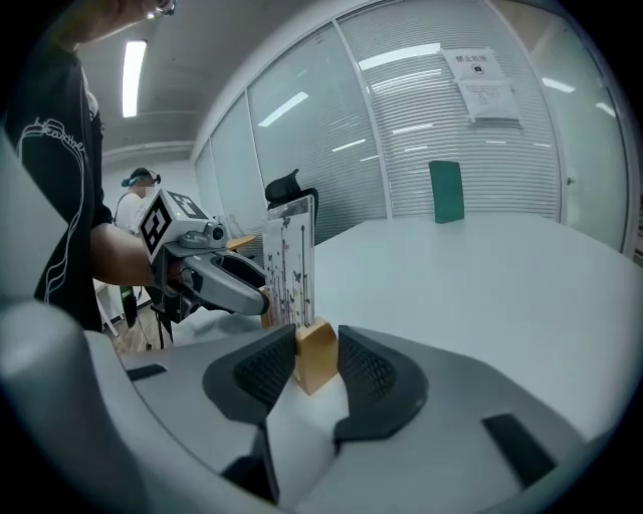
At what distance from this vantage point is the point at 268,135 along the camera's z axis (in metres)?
1.132

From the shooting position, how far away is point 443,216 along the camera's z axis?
0.517 m

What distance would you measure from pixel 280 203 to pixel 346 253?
798 millimetres

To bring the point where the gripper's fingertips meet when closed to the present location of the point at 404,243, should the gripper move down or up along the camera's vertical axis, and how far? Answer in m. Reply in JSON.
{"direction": "up", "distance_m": 0.085}

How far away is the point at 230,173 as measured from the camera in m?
1.638

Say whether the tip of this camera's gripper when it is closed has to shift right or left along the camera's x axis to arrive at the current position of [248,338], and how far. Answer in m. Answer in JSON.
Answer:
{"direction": "left", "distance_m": 0.036}

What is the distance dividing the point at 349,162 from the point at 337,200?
10.52 inches

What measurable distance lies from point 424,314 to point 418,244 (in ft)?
0.924

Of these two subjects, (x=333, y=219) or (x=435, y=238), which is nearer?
(x=435, y=238)

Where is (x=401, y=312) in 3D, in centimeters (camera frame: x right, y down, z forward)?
(11.0, 7.8, 18.0)

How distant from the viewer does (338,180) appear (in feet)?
3.177

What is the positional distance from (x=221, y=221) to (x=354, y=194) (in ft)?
7.203

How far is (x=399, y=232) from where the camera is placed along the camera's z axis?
0.534 m

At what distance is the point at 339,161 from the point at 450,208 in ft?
2.370

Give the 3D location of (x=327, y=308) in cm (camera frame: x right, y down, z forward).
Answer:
(1.4, 8.4, 22.6)

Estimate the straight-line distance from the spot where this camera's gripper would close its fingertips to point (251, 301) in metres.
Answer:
0.064

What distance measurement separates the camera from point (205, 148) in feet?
6.120

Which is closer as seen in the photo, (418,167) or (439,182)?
(439,182)

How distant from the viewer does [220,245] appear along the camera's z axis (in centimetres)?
19.4

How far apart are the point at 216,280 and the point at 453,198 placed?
0.814 m

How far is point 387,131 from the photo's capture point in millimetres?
685

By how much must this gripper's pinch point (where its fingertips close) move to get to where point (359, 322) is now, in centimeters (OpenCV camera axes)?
(6.0, 3.6, 7.8)

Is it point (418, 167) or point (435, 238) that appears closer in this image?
point (435, 238)

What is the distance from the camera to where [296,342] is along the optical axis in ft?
0.356

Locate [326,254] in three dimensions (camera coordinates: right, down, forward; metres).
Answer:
(0.024, 0.001, 0.466)

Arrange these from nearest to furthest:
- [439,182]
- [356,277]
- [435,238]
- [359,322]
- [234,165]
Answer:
[359,322], [356,277], [435,238], [439,182], [234,165]

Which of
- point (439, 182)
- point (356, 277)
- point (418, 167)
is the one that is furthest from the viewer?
point (418, 167)
